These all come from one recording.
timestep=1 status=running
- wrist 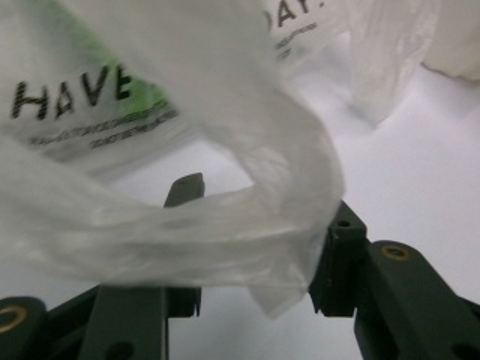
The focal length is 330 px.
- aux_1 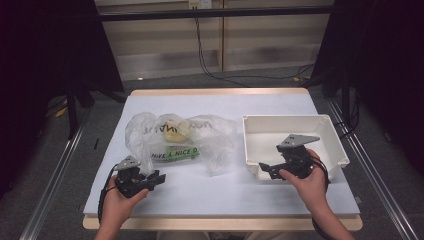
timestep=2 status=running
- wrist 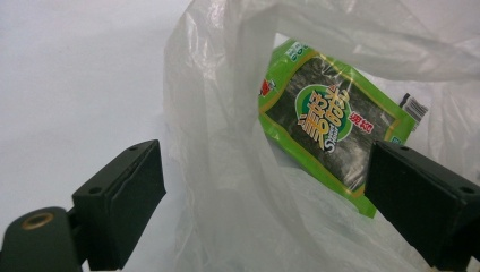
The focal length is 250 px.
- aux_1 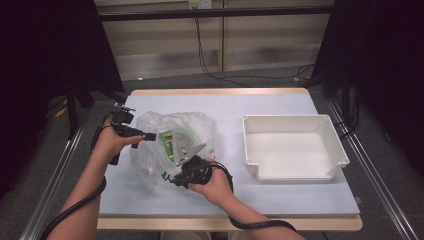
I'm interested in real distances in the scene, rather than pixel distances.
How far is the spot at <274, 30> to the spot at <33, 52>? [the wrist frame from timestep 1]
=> about 13cm
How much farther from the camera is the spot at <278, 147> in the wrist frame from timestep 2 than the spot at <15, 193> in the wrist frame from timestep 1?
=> 9cm
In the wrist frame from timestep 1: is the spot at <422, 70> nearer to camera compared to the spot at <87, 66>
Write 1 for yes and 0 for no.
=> 0
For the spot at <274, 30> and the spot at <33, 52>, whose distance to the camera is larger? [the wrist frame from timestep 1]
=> the spot at <274, 30>
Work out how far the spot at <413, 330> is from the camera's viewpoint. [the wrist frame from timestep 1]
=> about 5cm
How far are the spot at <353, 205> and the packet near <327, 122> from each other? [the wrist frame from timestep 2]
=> about 7cm
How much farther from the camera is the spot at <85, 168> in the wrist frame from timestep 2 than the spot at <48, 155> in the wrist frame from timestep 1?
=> 5cm
